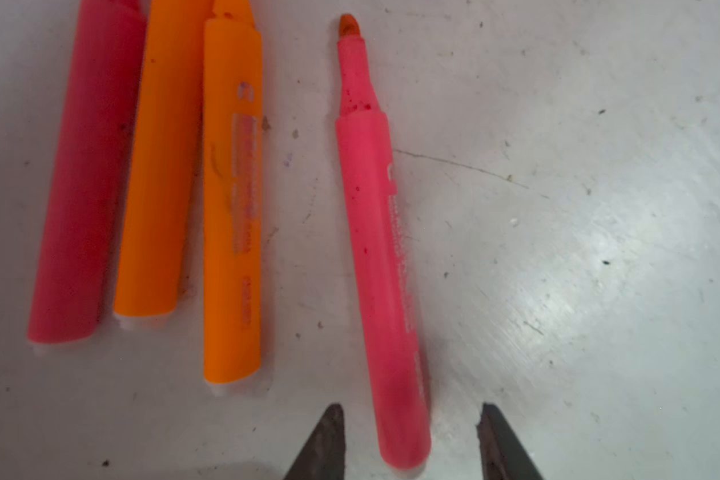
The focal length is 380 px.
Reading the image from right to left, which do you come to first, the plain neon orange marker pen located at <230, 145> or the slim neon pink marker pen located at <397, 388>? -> the slim neon pink marker pen
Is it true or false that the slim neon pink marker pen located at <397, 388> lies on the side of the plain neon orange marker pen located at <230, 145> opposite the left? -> true
